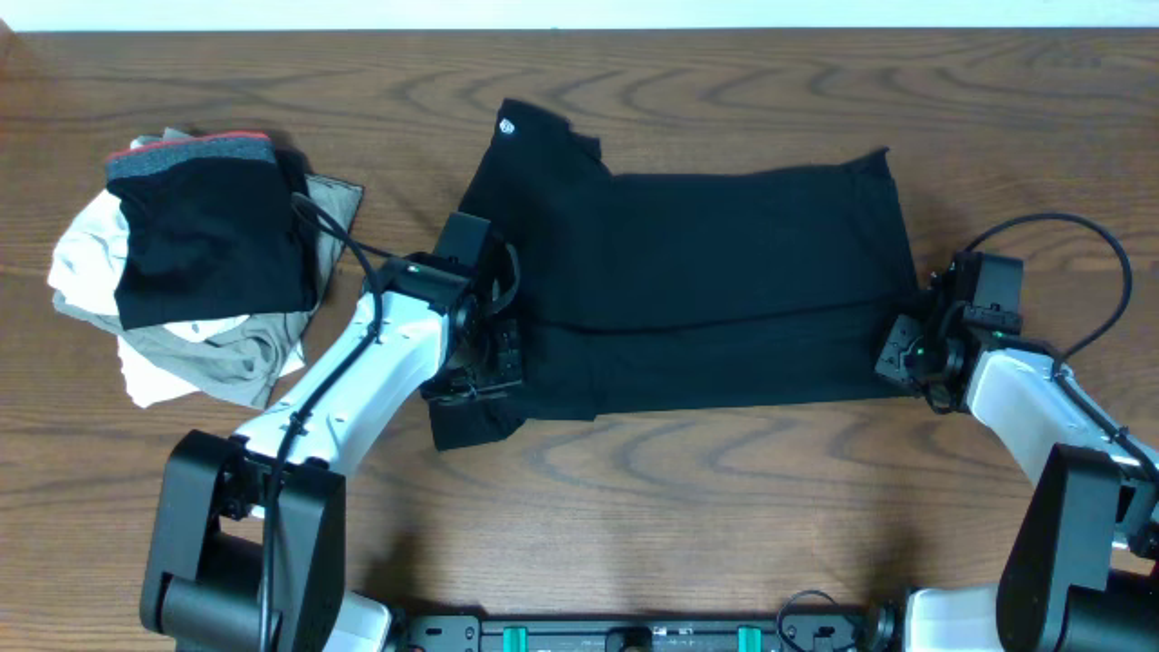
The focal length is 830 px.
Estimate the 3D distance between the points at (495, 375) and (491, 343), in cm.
3.6
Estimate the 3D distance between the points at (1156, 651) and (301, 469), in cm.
46.3
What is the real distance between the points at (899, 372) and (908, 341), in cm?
3.2
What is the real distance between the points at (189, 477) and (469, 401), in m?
0.374
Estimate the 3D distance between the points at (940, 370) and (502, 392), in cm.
38.7
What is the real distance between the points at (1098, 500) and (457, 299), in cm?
42.0
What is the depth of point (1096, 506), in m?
0.446
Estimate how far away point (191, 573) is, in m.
0.442
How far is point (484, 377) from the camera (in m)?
0.764
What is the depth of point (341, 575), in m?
0.484
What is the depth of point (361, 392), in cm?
50.8
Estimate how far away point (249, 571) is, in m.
0.454
